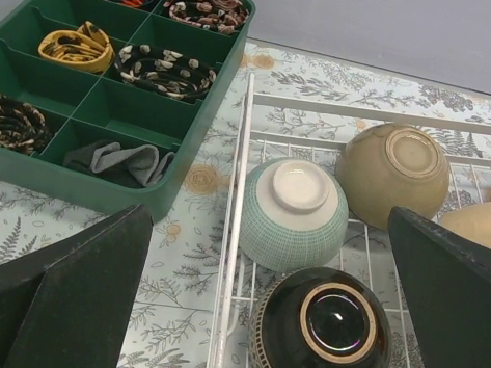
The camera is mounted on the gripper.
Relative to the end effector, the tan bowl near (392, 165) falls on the right.
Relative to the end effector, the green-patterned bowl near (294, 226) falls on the right.
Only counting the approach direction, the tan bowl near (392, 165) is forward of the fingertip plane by 0.15 m.
